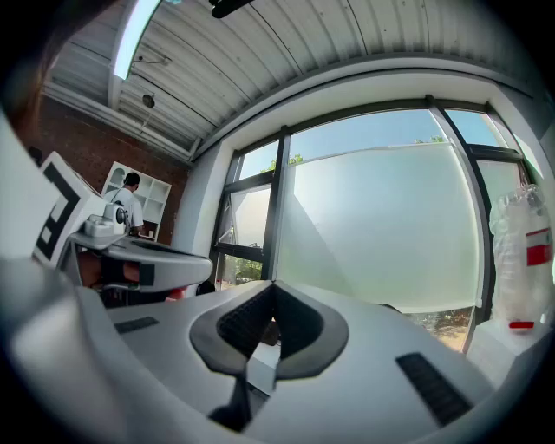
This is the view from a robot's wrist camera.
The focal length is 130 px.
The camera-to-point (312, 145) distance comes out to 1.23 metres.
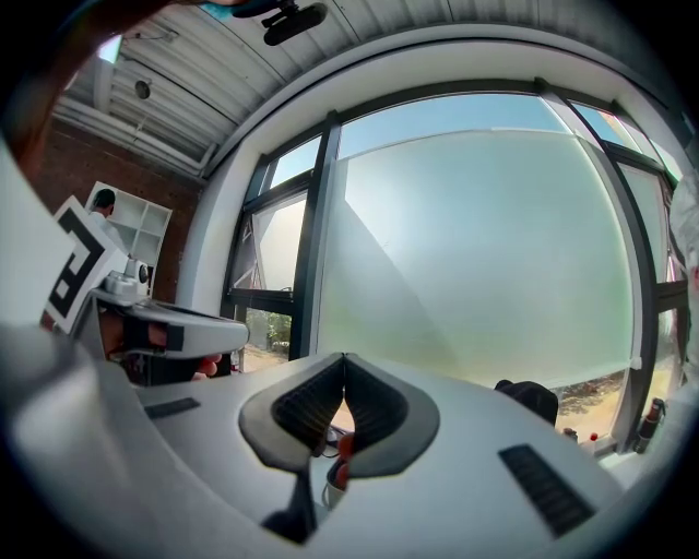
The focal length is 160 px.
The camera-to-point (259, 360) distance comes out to 1.01 metres.
